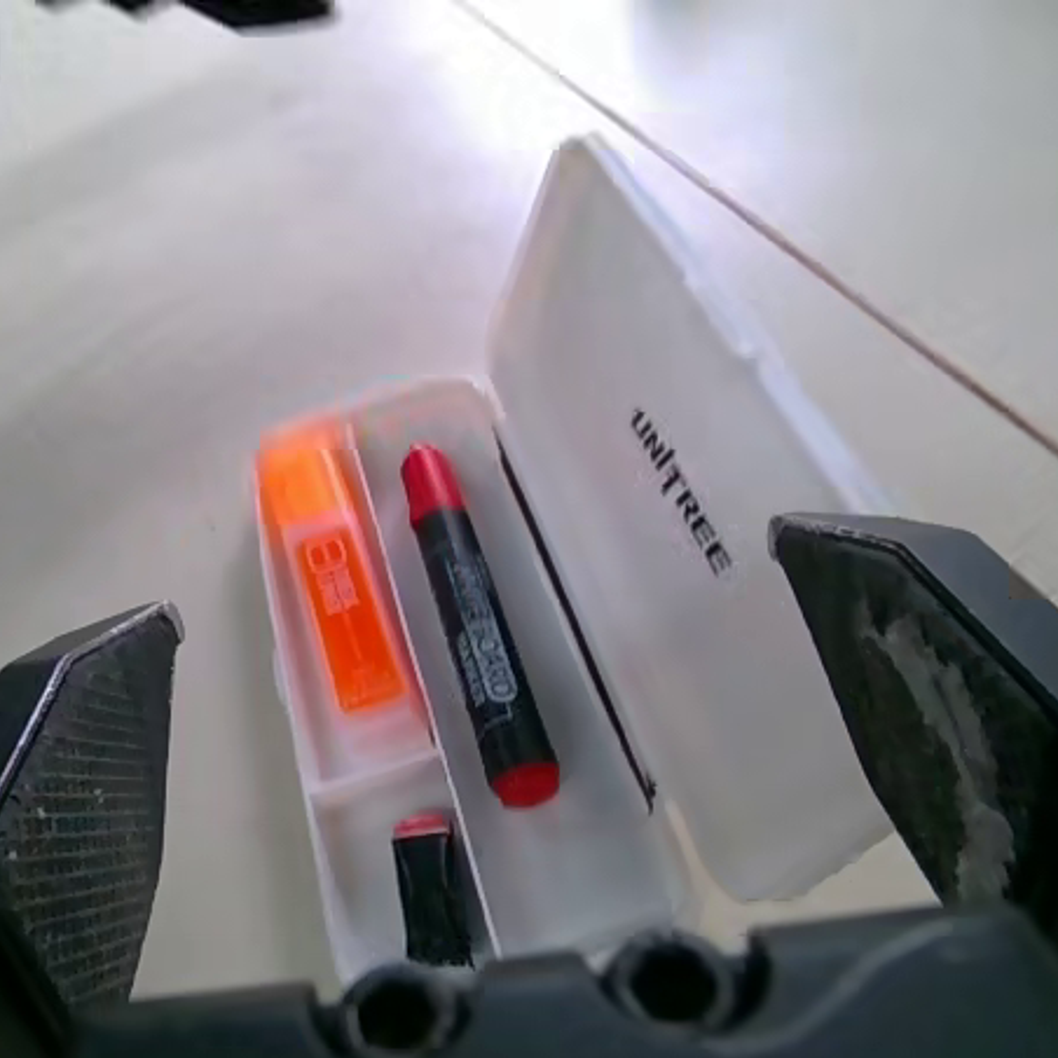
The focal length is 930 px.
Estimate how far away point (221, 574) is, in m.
0.291
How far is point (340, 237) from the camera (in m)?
0.392
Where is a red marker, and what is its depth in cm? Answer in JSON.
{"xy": [520, 766], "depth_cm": 23.2}
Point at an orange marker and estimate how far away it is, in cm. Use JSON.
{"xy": [307, 502], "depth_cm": 29.1}
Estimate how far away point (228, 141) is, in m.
0.444
